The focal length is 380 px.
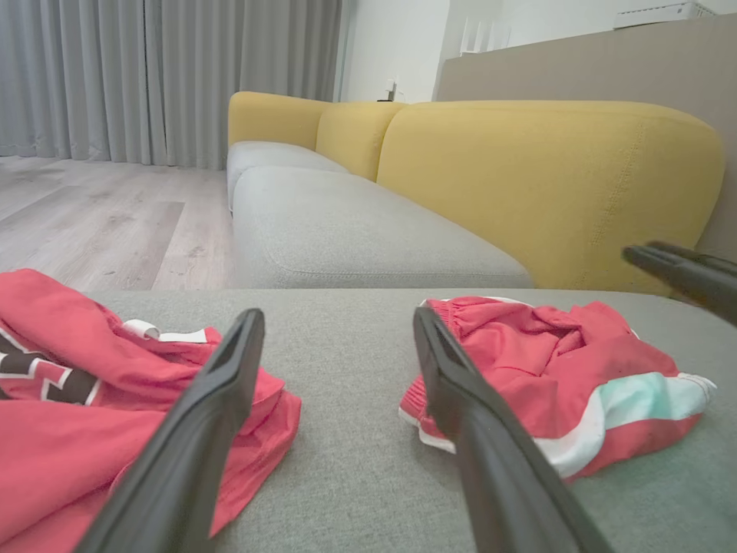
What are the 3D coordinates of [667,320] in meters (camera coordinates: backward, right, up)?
(-0.526, 0.405, -0.060)

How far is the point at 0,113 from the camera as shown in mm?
2672

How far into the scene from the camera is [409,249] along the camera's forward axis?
72.6cm

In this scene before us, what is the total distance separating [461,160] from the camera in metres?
1.128

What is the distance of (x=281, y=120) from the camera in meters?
2.630

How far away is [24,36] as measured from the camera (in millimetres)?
2570

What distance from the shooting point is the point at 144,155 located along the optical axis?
3154 millimetres

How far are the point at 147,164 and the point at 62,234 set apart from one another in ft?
6.466

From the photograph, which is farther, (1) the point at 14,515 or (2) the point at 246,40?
(2) the point at 246,40

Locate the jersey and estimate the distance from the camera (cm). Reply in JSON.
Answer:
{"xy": [38, 384], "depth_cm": 18.5}

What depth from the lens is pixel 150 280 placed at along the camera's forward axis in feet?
3.931

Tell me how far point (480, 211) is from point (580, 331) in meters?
0.722

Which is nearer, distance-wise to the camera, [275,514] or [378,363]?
[275,514]

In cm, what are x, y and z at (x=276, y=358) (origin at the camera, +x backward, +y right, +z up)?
(-29.6, -7.4, -6.6)

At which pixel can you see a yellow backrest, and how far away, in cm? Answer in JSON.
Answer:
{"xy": [537, 177], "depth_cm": 85.9}

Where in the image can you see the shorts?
(537, 362)

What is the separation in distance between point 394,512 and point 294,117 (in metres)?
2.794

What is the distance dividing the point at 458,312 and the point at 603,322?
151mm

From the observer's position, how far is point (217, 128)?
3298mm

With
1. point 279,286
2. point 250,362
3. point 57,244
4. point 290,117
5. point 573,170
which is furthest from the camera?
point 290,117
